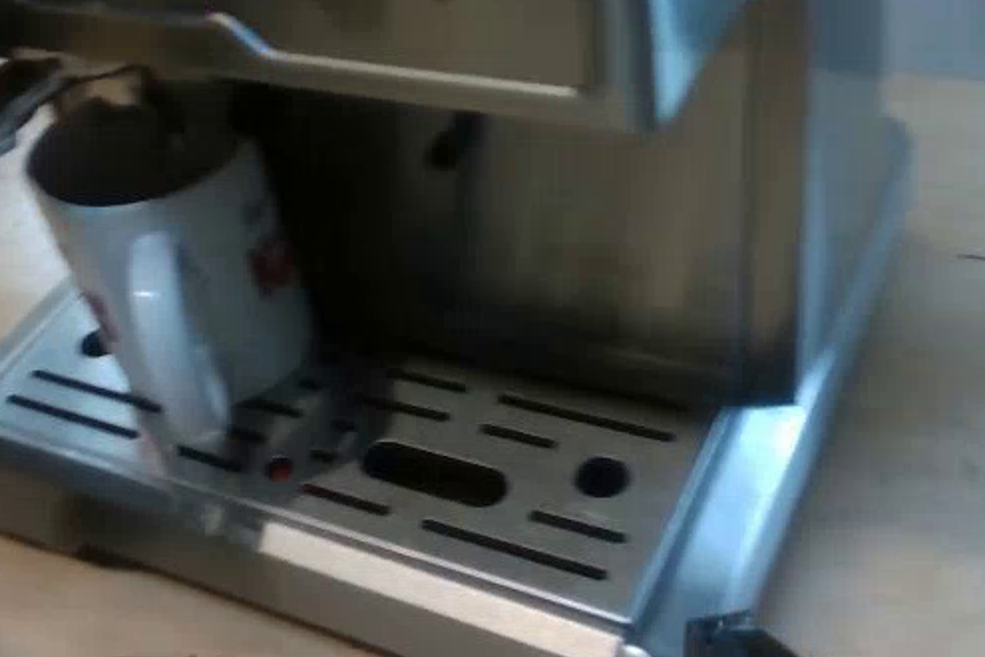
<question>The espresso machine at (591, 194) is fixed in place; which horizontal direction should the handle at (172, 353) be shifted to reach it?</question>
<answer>Right</answer>
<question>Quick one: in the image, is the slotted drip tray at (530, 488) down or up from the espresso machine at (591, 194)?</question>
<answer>Down</answer>
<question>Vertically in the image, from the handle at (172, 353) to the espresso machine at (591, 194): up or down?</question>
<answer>Up</answer>
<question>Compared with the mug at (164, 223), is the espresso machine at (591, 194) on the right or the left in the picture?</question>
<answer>Right</answer>
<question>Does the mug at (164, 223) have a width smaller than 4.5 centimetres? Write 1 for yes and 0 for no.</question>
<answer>0</answer>
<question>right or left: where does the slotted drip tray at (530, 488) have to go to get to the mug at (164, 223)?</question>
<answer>Left</answer>
